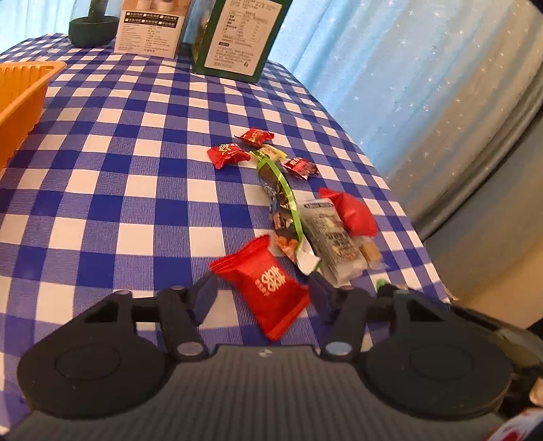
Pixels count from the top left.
The red candy packet at (225, 153): how long? Measure in cm. Reply in plain English.
Around 3.4cm, longest side.
Let's figure out how wide the red candy packet at (225, 153) is. Measure in cm. Reply in plain English.
2.1cm or so.
Of the green box and the red snack packet at (276, 299), which sits deeper in the scene? Reply in plain English.
Probably the green box.
Estimate how far from the lens the blue-and-white checked cloth is. Measure in cm. Reply in plain English.
The camera is 18.1cm from the blue-and-white checked cloth.
